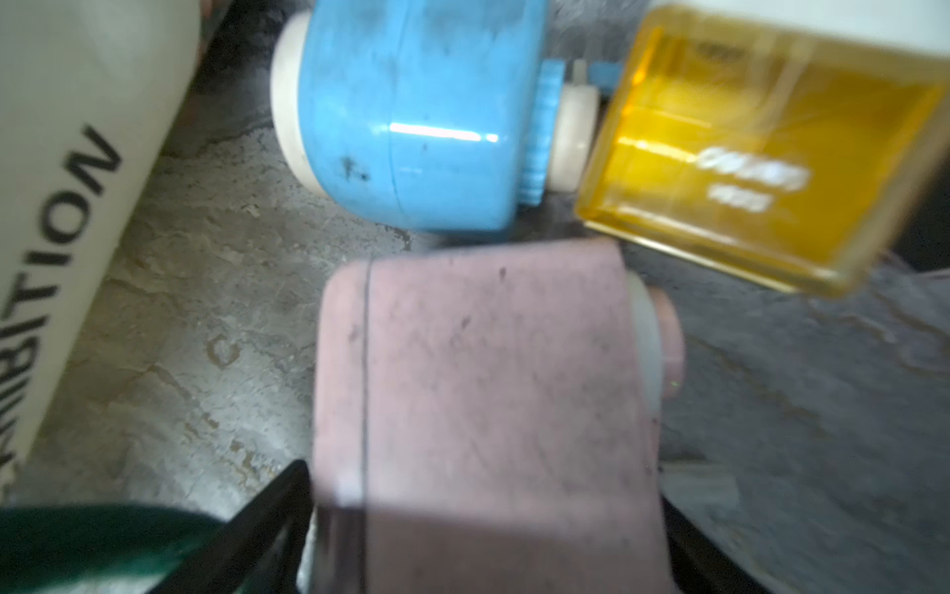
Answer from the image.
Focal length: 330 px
To point straight at the blue sharpener, the robot's hand shifts in its camera picture up.
Along the tool axis, the blue sharpener sits beyond the tool tip by 0.019 meters.
Horizontally, the blue sharpener is offset from the gripper to the left.
